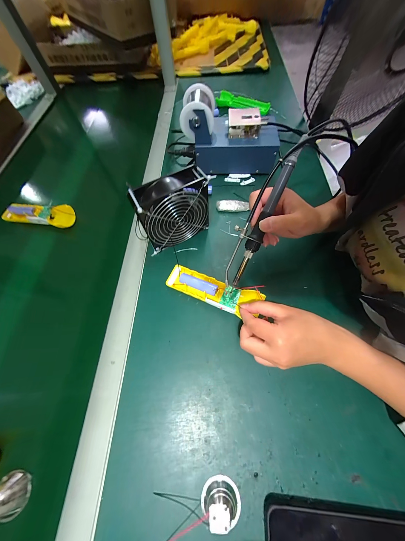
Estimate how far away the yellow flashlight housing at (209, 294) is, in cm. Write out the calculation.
Edges: (171, 271), (263, 300)
Actual size: about 16.4 cm
Size in the image = sqrt((263 - 171)^2 + (300 - 271)^2) = 96 px
Focal length: about 180 px
Distance from the camera = focal length * actual size / size in the image = 180 * 16.4 / 96 = 30.7 cm
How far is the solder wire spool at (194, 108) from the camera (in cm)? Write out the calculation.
Edges: (201, 83), (196, 143)
Actual size: about 12.5 cm
Size in the image = sqrt((201 - 196)^2 + (143 - 83)^2) = 60 px
Distance from the camera = focal length * actual size / size in the image = 180 * 12.5 / 60 = 37.5 cm
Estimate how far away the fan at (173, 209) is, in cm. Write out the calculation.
Edges: (134, 212), (209, 180)
Actual size: about 14.4 cm
Size in the image = sqrt((209 - 134)^2 + (212 - 180)^2) = 82 px
Distance from the camera = focal length * actual size / size in the image = 180 * 14.4 / 82 = 31.6 cm
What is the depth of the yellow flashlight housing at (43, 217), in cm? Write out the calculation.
Edges: (1, 215), (75, 217)
Actual size: about 16.7 cm
Size in the image = sqrt((75 - 1)^2 + (217 - 215)^2) = 74 px
Distance from the camera = focal length * actual size / size in the image = 180 * 16.7 / 74 = 40.6 cm
